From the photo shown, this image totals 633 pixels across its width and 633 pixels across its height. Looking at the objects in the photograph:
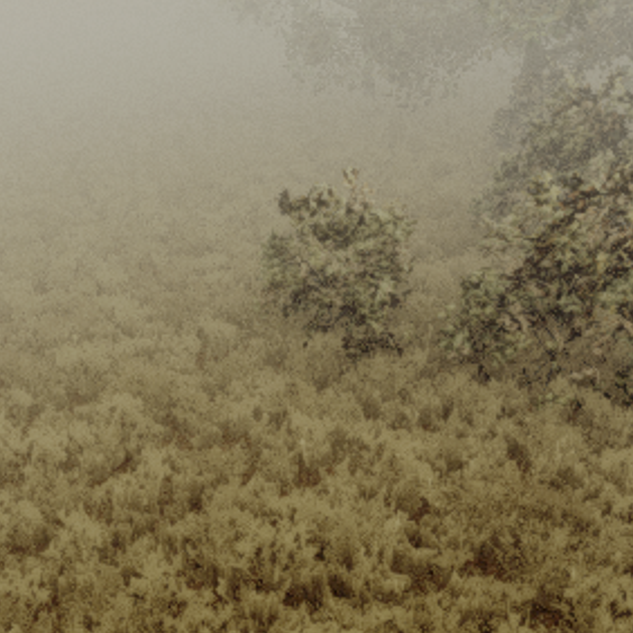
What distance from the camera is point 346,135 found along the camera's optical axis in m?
21.7

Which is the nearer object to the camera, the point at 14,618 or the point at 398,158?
the point at 14,618

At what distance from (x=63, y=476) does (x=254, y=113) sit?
21885 millimetres

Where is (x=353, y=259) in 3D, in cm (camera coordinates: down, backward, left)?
(-72, -938, -42)

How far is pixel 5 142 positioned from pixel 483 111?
16540mm

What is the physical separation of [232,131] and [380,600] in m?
19.0

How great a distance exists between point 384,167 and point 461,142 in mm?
2494

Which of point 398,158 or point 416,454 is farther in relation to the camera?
point 398,158

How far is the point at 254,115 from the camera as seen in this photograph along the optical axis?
25.5 m

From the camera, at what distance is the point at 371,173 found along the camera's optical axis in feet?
58.9

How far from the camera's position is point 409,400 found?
8911 millimetres

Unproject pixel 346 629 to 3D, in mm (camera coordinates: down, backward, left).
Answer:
(2449, -5605, -210)

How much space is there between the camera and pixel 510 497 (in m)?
6.82

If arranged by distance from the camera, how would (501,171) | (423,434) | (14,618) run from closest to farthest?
1. (14,618)
2. (423,434)
3. (501,171)

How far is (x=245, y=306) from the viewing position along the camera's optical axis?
10.9 m

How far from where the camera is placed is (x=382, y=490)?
7.07 m

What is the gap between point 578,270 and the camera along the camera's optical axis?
8.67 meters

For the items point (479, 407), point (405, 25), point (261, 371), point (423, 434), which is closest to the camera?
point (423, 434)

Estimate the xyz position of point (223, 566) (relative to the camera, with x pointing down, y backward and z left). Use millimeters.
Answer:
(2110, -5917, 803)

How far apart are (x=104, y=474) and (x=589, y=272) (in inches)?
238

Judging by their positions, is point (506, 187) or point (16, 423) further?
point (506, 187)

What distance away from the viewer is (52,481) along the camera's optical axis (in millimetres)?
6741

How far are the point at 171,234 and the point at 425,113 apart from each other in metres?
14.0
